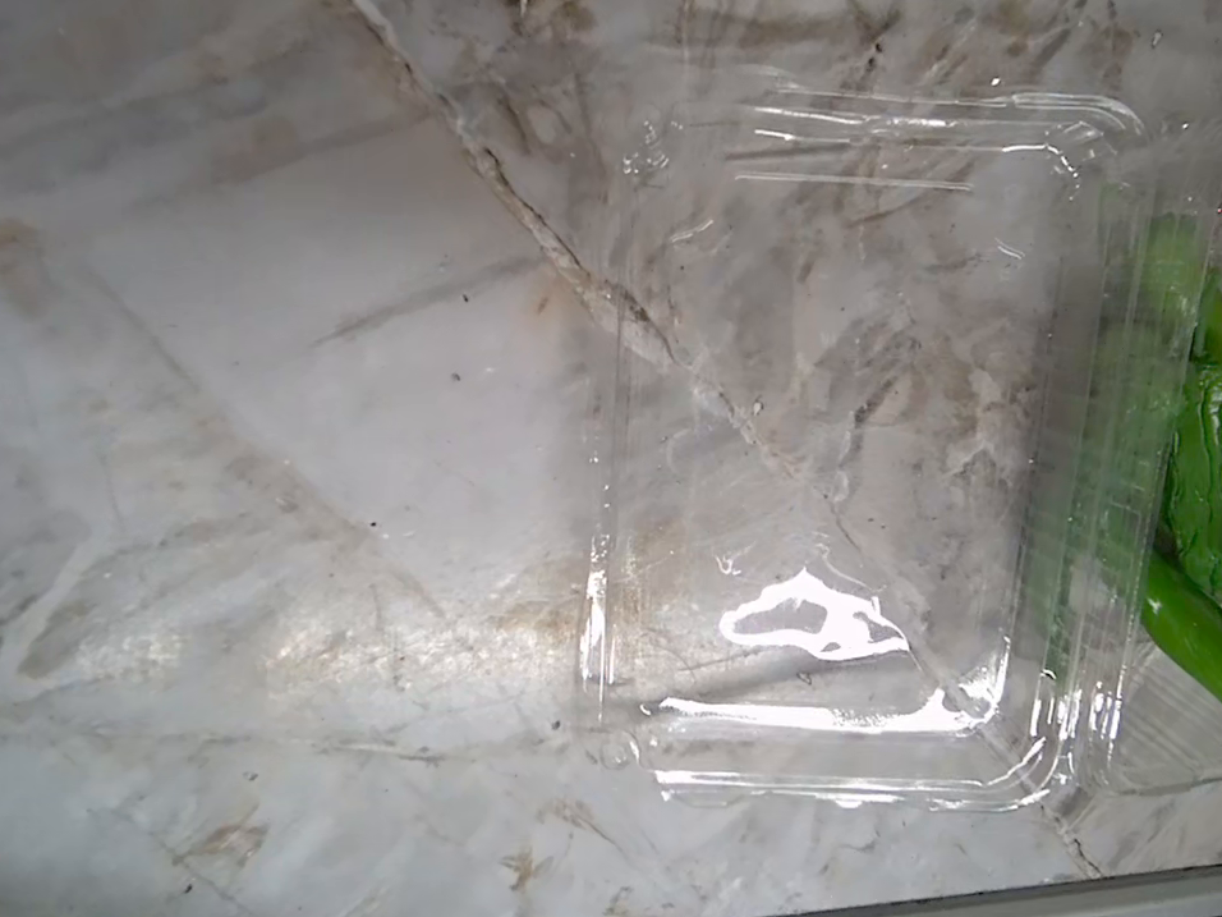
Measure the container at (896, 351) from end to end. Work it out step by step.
Actual size ≈ 20.1 cm
Edges: (868, 801), (914, 101)
Size in the image = √((914 - 868)² + (801 - 101)²) = 702 px
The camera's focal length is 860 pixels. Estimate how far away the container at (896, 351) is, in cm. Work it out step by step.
Distance = focal length × actual size / size in the image = 860 × 20.1 / 702 = 24.6 cm
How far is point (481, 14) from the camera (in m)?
0.197
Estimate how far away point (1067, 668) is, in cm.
29.6
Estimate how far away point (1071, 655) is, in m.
0.296
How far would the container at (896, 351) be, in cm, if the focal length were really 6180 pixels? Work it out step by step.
Distance = focal length × actual size / size in the image = 6180 × 20.1 / 702 = 176.9 cm
